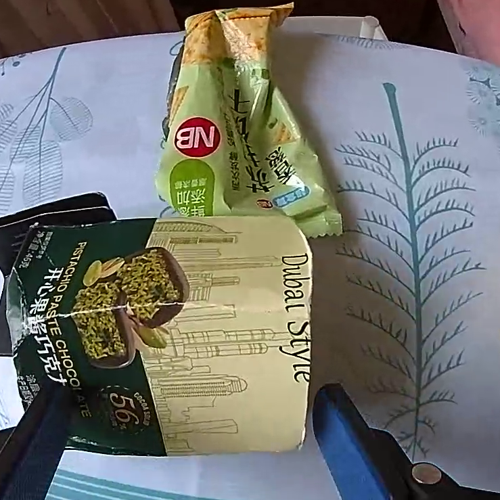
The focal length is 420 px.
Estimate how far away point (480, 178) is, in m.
0.156
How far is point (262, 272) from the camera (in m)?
0.108
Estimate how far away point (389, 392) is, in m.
0.145
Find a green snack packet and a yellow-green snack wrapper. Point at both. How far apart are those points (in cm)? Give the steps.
Green snack packet: at (174, 328), depth ≈ 10.7 cm
Yellow-green snack wrapper: at (239, 153), depth ≈ 16.1 cm
Gap across the image ≈ 6.8 cm
Depth gap = 16.1 - 10.7 = 5.4 cm
Total distance = √(gap across the image² + depth gap²) = √(6.8² + 5.4²) = 8.7 cm
